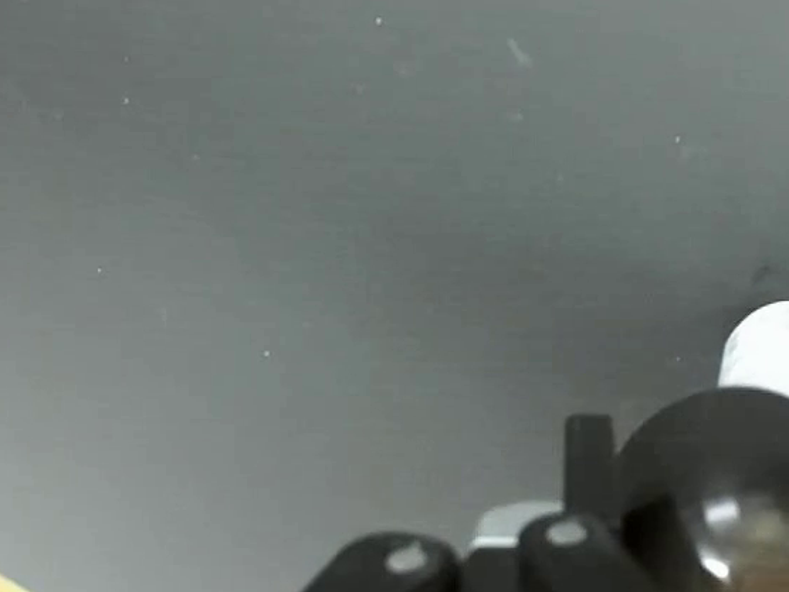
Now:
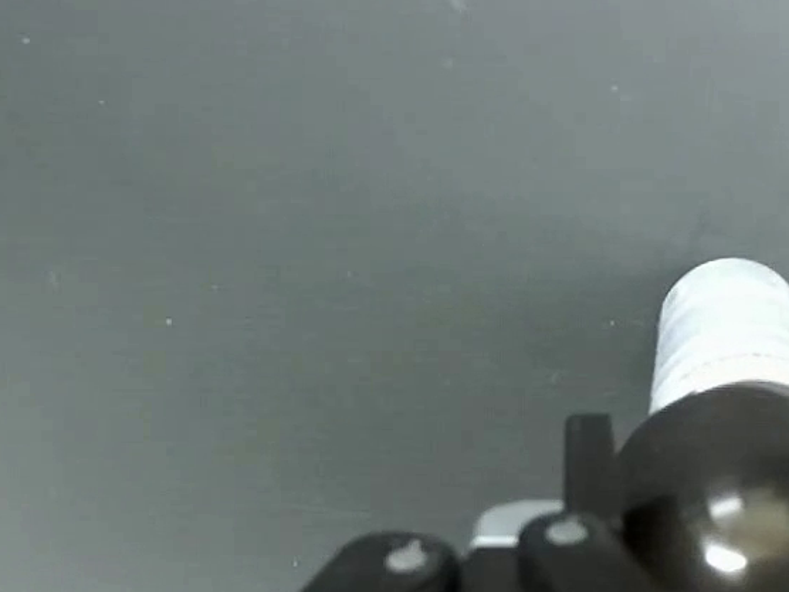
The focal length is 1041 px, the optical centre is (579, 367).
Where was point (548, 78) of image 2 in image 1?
[613, 131]
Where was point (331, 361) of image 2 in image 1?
[416, 391]
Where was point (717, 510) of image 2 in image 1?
moved
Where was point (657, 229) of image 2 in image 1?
[722, 272]
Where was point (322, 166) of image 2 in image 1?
[402, 215]
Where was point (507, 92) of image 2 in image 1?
[573, 145]
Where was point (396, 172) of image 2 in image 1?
[471, 220]
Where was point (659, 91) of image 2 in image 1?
[721, 142]
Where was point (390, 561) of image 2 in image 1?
on the gripper
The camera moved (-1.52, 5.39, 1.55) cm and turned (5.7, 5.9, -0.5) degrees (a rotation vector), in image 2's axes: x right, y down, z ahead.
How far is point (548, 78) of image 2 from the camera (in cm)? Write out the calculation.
In image 1: (613, 131)
Lens distortion: small
Without the rotation = (613, 131) rotated by (-5.7, -5.9, 0.5) degrees = (508, 237)
Disparity in y = 237 - 78 = 159 px
Pixels from centre = 237 - 367 = -130 px
Depth = (focal length * move down - pixels from centre * move ahead) / disparity = (1041 * 5.39 - (-130) * 1.55) / 159 = (5610.99 - (-201.5)) / 159 = 5812.49 / 159 = 36.6 cm
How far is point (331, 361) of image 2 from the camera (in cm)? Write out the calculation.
In image 1: (416, 391)
Lens distortion: small
Without the rotation = (416, 391) rotated by (-5.7, -5.9, 0.5) degrees = (302, 495)
Disparity in y = 495 - 361 = 134 px
Pixels from centre = 495 - 367 = 128 px
Depth = (focal length * move down - pixels from centre * move ahead) / disparity = (1041 * 5.39 - 128 * 1.55) / 134 = (5610.99 - 198.4) / 134 = 5412.59 / 134 = 40.4 cm
